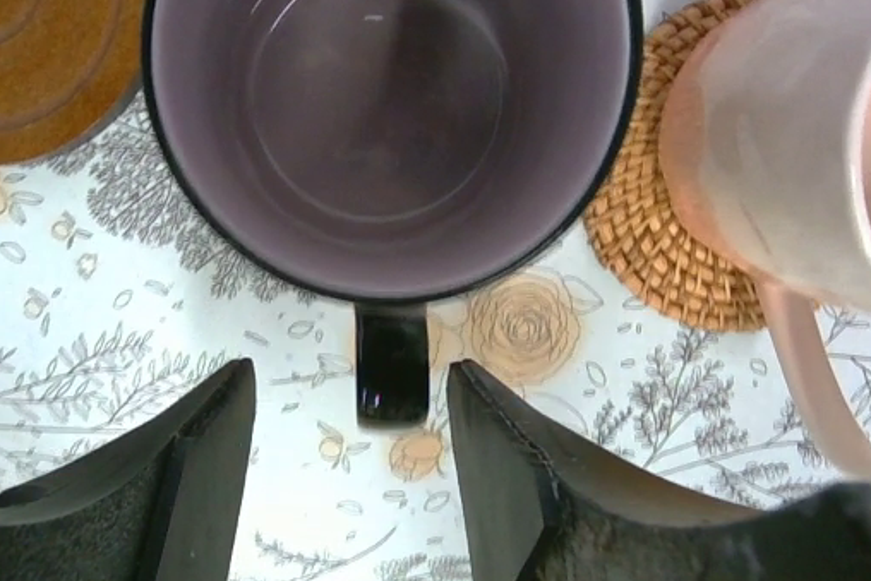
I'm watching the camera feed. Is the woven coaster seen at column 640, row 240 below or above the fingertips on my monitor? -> Above.
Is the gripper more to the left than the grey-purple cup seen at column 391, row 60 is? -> Yes.
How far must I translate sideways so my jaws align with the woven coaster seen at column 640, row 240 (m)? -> Right 0.092 metres.
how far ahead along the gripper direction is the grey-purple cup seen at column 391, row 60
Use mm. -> 96 millimetres.
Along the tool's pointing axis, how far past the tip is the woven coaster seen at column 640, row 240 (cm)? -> 6.9 centimetres.
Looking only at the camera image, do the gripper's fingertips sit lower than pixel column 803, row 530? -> No.
